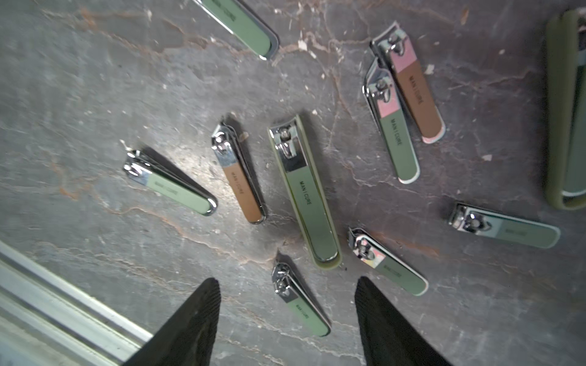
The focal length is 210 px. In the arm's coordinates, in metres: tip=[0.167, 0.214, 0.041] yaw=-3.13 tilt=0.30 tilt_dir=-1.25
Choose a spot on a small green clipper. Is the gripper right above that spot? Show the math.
Small green clipper: at (299, 300)
Spot straight below the gripper: (294, 253)
Gap right in the picture ≈ 0.004 m
Gap up in the picture ≈ -0.023 m
Picture right, in the arm's axes = (cos(yaw), sin(yaw)) = (cos(-3.13), sin(-3.13)) = (-1.000, -0.012)
Picture up, in the arm's axes = (-sin(yaw), cos(yaw)) = (0.012, -1.000)
Move = gap right · picture right + gap up · picture up = 0.004 · (-1.000, -0.012) + (-0.023) · (0.012, -1.000) = (-0.004, 0.023) m
Target = tip + move = (0.167, 0.214) + (-0.004, 0.023) = (0.163, 0.237) m
Length of the move = √((-0.004)² + 0.023²) = 0.023 m
Lined up (within 0.02 m)? 0.023 ≥ 0.02, so no
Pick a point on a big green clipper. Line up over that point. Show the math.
Big green clipper: at (306, 193)
Spot straight below the gripper: (294, 253)
Gap right in the picture ≈ 0.006 m
Gap up in the picture ≈ 0.040 m
Picture right, in the arm's axes = (cos(yaw), sin(yaw)) = (cos(-3.13), sin(-3.13)) = (-1.000, -0.012)
Picture up, in the arm's axes = (-sin(yaw), cos(yaw)) = (0.012, -1.000)
Move = gap right · picture right + gap up · picture up = 0.006 · (-1.000, -0.012) + 0.040 · (0.012, -1.000) = (-0.006, -0.040) m
Target = tip + move = (0.167, 0.214) + (-0.006, -0.040) = (0.161, 0.174) m
Length of the move = √((-0.006)² + (-0.040)²) = 0.040 m
Lined up already (within 0.02 m)? 0.040 ≥ 0.02, so no
